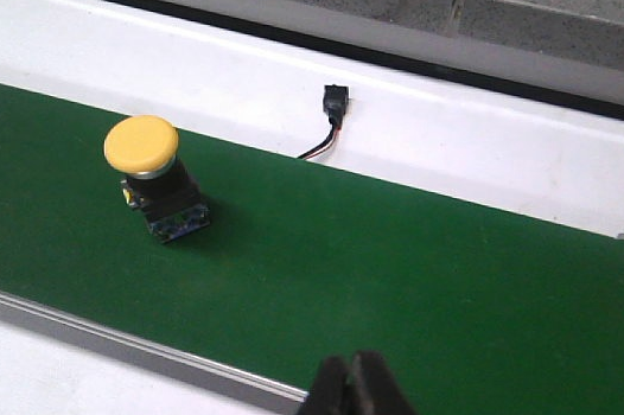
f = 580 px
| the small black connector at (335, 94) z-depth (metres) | 0.498 |
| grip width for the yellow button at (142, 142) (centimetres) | 3.7 |
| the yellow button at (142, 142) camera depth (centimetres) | 30.2 |
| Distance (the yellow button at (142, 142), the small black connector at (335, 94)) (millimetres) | 230 |
